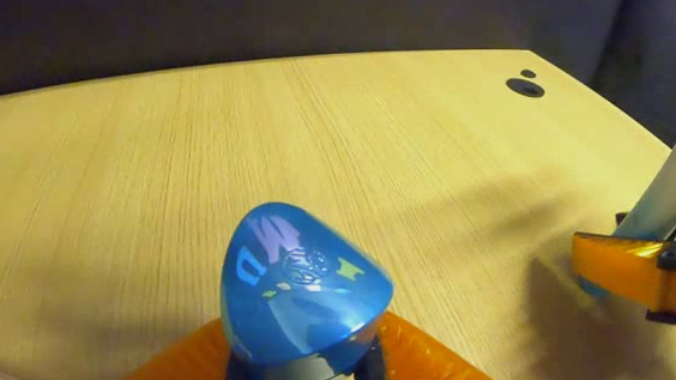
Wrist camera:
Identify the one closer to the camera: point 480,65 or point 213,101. point 213,101
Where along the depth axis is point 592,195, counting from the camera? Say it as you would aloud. thirty centimetres
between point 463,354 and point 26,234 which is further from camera point 26,234
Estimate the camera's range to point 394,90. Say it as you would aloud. forty-two centimetres
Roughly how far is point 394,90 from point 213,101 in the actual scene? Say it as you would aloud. twenty centimetres
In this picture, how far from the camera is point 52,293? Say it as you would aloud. nineteen centimetres
